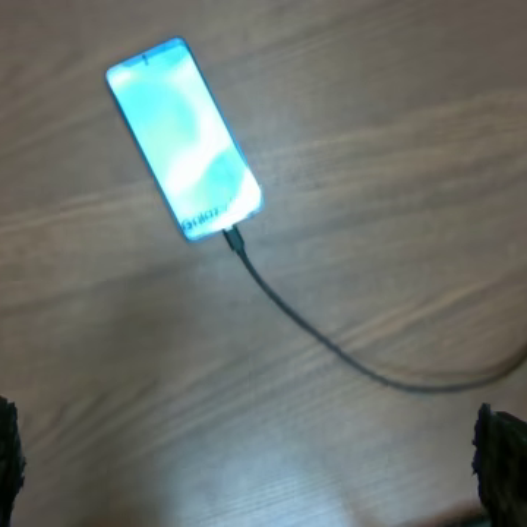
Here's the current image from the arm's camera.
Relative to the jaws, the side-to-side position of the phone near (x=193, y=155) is 4.6 cm to the left.
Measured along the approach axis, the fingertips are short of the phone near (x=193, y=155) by 32.9 cm.
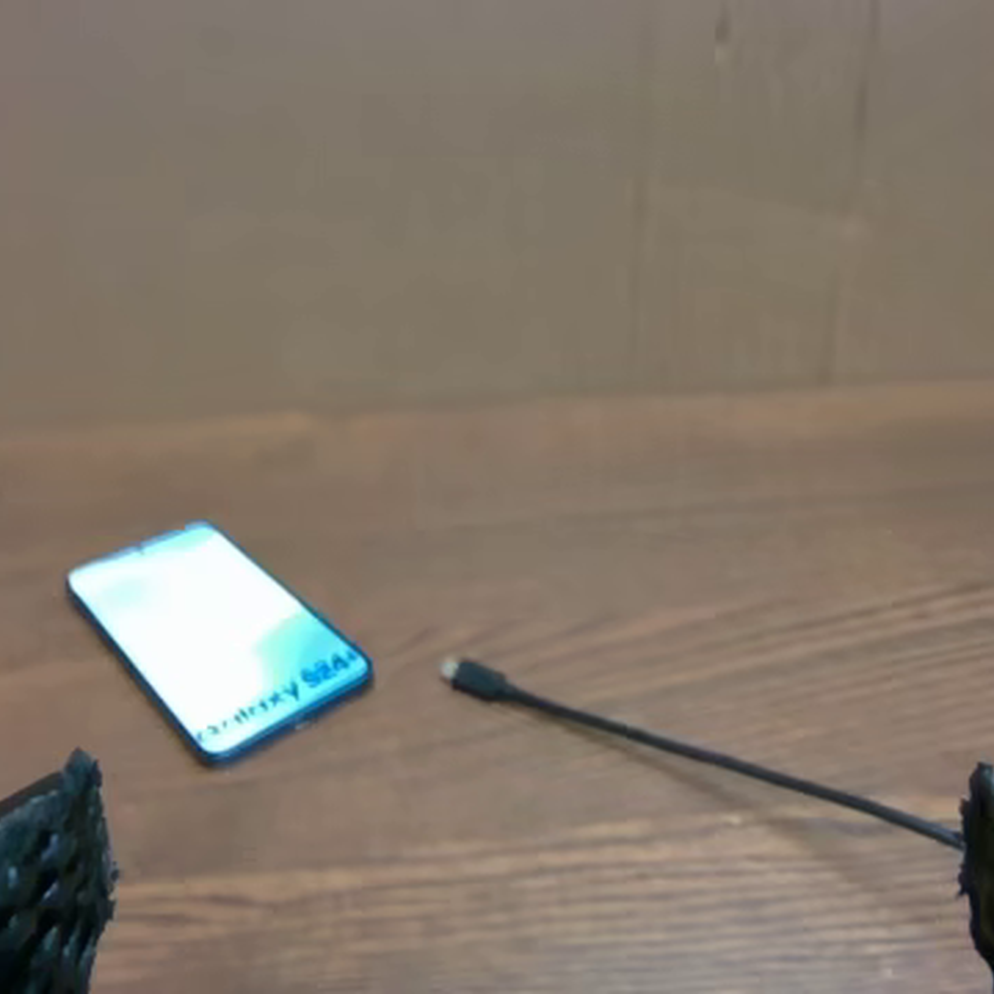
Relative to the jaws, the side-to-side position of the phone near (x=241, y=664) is 12.3 cm to the left.
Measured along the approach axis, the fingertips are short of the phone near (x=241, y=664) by 23.0 cm.
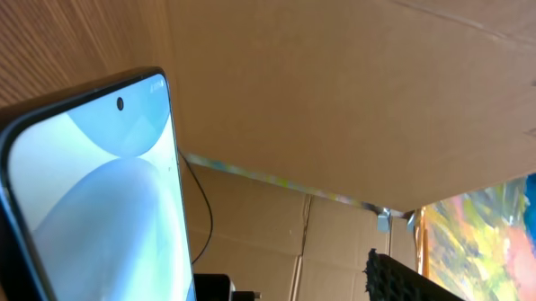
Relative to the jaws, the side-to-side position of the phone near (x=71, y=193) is 3.3 cm to the left.
